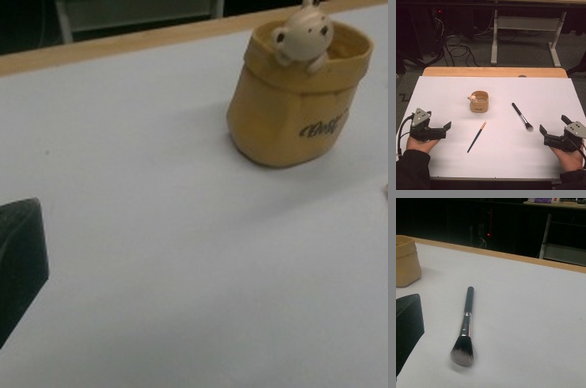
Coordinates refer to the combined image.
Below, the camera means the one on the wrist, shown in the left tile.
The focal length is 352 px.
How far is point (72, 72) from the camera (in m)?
0.343
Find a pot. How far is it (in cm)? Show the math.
Location: (298, 97)
Edge pixels: (241, 74), (349, 110)
Apparent size = √((349 - 241)² + (110 - 74)²) = 114 px
True size ≈ 7.4 cm
Distance = focal length × true size / apparent size = 352 × 7.4 / 114 = 22.8 cm
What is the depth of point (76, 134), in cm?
27.1
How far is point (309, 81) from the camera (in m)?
0.201
